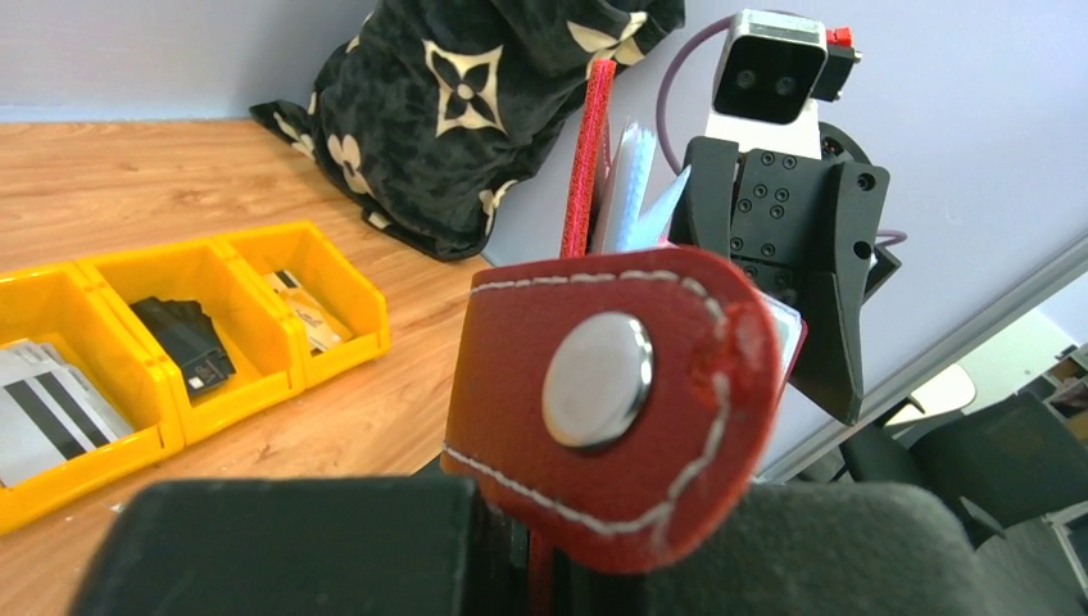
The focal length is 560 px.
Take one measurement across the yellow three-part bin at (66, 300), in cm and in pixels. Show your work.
Physical span ≈ 18.5 cm
Opposite edges: (116, 253), (203, 438)
Span in pixels = sqrt((203 - 116)^2 + (438 - 253)^2) = 204 px
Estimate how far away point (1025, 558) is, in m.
3.51
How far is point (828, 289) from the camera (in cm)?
22.0
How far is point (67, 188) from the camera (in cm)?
59.9
